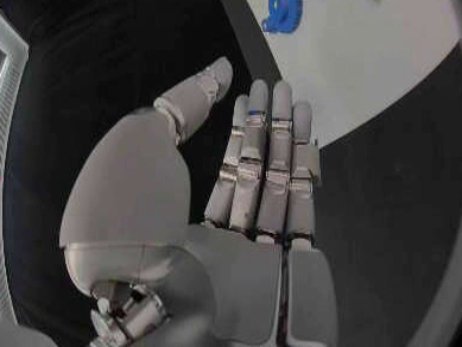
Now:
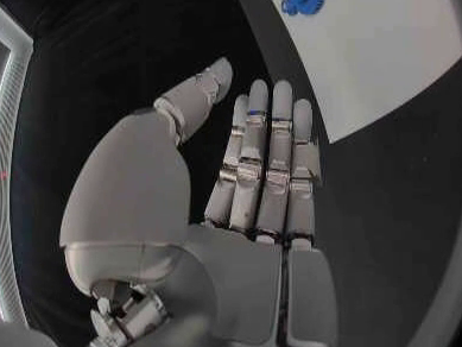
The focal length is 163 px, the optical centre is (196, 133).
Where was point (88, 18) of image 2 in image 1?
[84, 26]
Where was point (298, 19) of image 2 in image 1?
[277, 38]
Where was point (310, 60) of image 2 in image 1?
[289, 75]
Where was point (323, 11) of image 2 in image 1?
[300, 30]
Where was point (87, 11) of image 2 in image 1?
[83, 19]
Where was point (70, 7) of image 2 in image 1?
[67, 15]
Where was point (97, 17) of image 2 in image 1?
[93, 26]
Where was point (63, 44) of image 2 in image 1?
[59, 51]
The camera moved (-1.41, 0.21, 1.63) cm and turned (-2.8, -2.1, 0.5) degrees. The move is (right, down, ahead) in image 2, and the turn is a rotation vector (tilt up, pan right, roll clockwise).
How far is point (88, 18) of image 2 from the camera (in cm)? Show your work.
Same point in image 1: (84, 26)
Lens distortion: too large to triangulate
Depth by eye ≈ 103.3 cm
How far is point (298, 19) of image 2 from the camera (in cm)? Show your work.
Same point in image 1: (277, 38)
Lens distortion: too large to triangulate
Depth by eye ≈ 16.7 cm
